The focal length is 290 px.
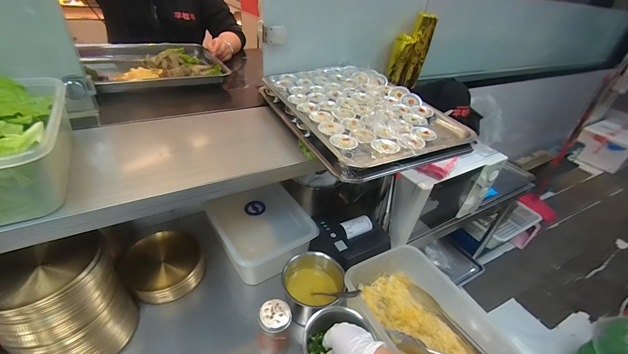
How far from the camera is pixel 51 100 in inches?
19.10

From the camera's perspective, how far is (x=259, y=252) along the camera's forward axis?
2.249 ft

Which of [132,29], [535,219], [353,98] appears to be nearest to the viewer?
[353,98]

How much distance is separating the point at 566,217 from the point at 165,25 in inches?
109.09

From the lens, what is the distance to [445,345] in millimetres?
562

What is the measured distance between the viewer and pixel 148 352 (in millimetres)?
588

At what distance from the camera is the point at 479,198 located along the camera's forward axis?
1098 millimetres

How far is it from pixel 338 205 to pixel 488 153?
0.546 metres

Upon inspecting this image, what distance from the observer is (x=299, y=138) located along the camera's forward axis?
63.2 centimetres

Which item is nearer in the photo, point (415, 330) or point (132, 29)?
point (415, 330)

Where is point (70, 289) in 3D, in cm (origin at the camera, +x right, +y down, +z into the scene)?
(-39.3, 18.2, 47.5)

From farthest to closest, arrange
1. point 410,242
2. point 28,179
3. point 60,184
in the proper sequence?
point 410,242 > point 60,184 > point 28,179

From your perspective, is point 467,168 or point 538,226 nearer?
point 467,168

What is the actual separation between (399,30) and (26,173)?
1.043 metres

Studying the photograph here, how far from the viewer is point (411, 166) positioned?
555 millimetres

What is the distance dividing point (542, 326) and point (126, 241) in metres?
2.004

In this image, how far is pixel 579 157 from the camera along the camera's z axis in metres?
1.922

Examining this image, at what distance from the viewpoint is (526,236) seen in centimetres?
201.4

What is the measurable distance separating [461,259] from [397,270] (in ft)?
3.916

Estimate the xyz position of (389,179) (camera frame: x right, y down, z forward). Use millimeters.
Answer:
(217, 8, 843)

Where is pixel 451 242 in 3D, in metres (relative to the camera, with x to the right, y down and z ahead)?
(0.821, 0.393, 1.752)

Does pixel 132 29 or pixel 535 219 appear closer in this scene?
pixel 132 29

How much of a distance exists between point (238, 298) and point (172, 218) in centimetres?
32.4
